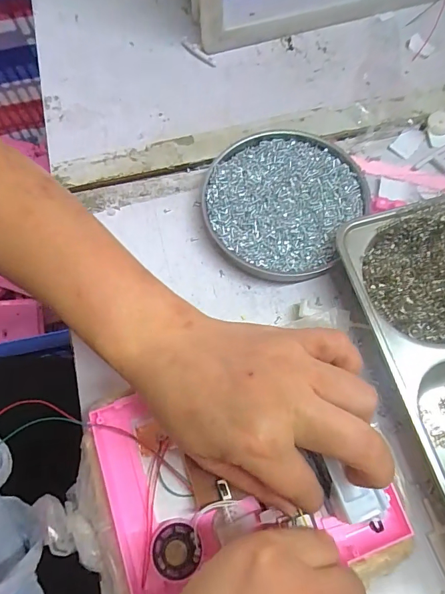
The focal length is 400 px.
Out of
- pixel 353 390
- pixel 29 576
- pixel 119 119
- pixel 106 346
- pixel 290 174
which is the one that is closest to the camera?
pixel 353 390

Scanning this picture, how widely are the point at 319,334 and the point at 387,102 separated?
0.284 metres

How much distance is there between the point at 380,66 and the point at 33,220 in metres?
0.363

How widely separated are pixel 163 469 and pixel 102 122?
0.309 metres

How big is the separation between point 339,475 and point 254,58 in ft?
1.286

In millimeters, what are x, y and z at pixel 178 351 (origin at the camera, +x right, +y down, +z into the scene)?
(-23, 29, 209)

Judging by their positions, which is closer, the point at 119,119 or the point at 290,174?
the point at 290,174

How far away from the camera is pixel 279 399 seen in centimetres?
18.7

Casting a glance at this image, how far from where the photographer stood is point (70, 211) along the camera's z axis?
9.84 inches

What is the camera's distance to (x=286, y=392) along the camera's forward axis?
0.189 meters

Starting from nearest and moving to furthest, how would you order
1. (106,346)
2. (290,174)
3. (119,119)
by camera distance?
(106,346)
(290,174)
(119,119)

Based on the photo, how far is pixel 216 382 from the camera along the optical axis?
0.647ft

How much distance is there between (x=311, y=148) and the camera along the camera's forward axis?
0.345m

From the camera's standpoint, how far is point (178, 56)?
1.317 ft

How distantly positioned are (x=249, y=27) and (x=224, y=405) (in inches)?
14.78

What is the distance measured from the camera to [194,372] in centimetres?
20.2

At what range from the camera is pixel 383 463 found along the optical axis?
179 millimetres

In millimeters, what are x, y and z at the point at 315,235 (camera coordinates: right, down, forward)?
(75, -50, 320)

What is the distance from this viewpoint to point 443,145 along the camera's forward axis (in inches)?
14.45

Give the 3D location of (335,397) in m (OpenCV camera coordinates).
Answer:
(0.054, 0.048, 0.192)

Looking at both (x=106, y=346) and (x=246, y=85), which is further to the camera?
(x=246, y=85)

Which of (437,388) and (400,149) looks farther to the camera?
(400,149)

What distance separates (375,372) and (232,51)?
0.341 meters
